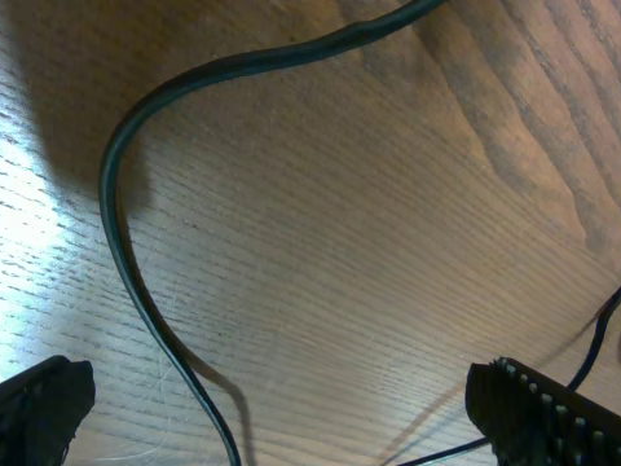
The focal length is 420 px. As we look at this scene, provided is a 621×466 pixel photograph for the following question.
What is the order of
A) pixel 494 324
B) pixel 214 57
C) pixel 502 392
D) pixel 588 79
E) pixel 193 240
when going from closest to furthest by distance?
pixel 502 392 < pixel 214 57 < pixel 193 240 < pixel 588 79 < pixel 494 324

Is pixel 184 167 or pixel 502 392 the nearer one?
pixel 502 392

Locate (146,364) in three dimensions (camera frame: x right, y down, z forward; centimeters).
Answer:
(-6.5, 5.2, 16.2)

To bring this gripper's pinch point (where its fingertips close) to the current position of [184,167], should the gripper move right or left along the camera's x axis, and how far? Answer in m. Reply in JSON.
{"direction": "left", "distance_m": 0.033}

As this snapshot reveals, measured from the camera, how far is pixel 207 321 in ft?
0.531

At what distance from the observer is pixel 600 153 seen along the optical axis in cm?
19.2

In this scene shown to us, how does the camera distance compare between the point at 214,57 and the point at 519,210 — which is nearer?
the point at 214,57

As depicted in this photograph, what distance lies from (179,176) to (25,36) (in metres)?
0.053

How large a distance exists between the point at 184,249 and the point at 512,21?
136 mm

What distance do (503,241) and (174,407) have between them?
165mm

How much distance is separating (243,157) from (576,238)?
176 millimetres

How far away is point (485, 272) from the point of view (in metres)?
0.205

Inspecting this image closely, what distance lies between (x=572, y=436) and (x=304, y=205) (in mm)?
102

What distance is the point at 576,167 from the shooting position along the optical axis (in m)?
0.192

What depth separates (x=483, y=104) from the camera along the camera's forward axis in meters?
0.158

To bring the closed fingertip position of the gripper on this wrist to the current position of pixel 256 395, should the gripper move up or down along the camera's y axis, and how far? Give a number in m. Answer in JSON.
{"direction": "down", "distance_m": 0.041}

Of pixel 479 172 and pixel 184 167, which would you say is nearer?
pixel 184 167

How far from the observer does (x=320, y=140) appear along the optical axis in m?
0.142

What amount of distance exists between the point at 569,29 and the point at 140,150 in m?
0.155

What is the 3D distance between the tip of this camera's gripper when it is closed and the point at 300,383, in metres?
0.109

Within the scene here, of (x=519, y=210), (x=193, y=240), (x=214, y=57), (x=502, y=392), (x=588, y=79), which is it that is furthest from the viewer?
(x=519, y=210)

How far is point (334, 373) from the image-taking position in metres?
0.203

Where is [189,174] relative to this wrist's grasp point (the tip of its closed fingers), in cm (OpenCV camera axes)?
(-3.2, -5.3, 3.7)

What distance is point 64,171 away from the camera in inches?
4.66

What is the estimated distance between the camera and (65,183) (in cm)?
12.0

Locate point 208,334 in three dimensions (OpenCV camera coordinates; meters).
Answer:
(-0.041, 0.041, 0.165)

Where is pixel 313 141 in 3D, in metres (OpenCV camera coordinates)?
(0.001, -0.031, 0.141)
